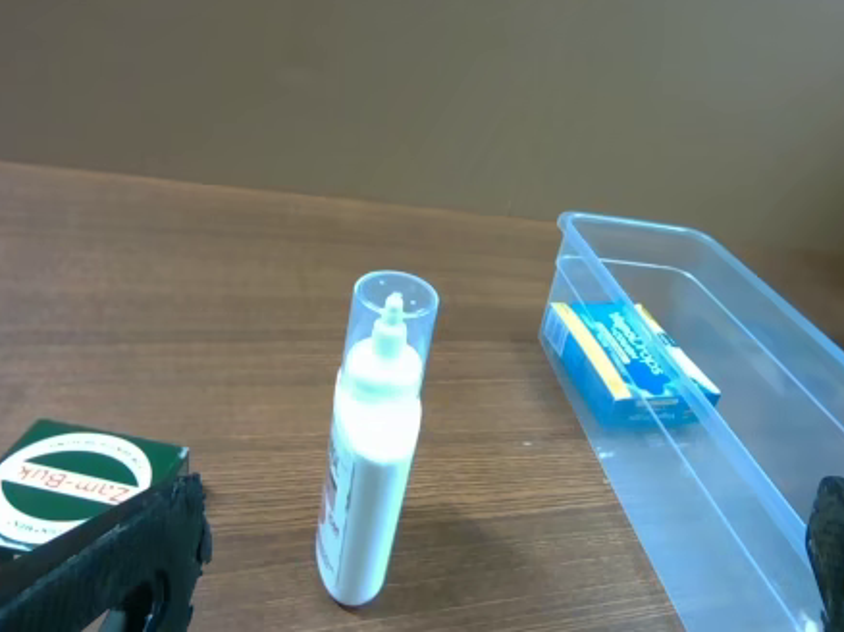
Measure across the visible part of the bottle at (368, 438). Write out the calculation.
Real span ≈ 2.9 cm
Endpoints: (332, 433), (414, 445)
Apparent span = √((414 - 332)² + (445 - 433)²) = 83 px
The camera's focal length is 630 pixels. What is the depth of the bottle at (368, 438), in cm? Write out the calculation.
Distance = focal length × real span / apparent span = 630 × 2.9 / 83 = 22.0 cm
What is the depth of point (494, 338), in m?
0.47
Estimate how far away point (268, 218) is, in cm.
53.2
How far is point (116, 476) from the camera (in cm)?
25.6
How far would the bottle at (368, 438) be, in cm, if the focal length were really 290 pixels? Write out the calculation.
Distance = focal length × real span / apparent span = 290 × 2.9 / 83 = 10.1 cm
